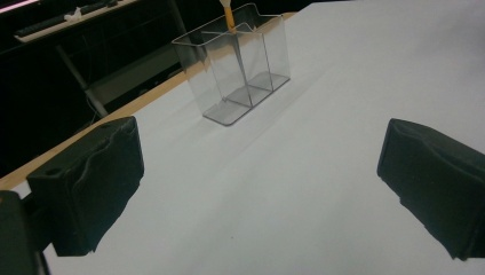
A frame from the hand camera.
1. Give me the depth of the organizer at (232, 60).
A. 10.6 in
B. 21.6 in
A.
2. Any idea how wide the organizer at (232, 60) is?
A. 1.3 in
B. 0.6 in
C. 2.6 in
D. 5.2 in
D.
